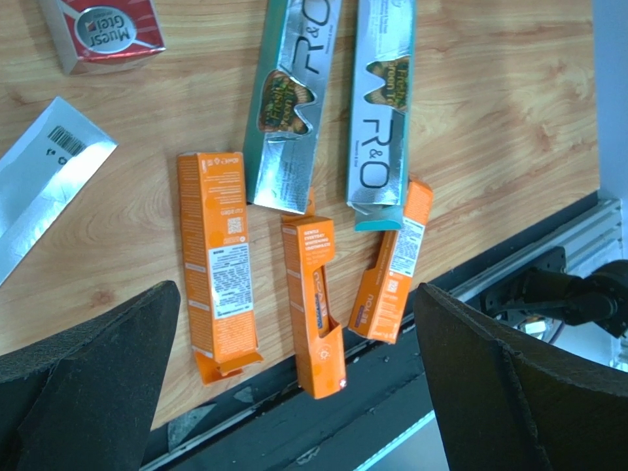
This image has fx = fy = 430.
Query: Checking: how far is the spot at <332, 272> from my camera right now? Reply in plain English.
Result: Approximately 16.3 in.
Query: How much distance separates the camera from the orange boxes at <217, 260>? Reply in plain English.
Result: That's 12.2 in.
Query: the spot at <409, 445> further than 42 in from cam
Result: no
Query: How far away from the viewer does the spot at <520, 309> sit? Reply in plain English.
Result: That's 22.8 in.
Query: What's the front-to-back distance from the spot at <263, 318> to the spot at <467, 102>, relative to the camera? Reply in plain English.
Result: Depth difference is 5.1 in.
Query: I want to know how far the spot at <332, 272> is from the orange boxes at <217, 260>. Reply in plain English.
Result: Best guess: 5.4 in.
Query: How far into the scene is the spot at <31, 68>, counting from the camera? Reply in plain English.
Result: Around 10.3 in.
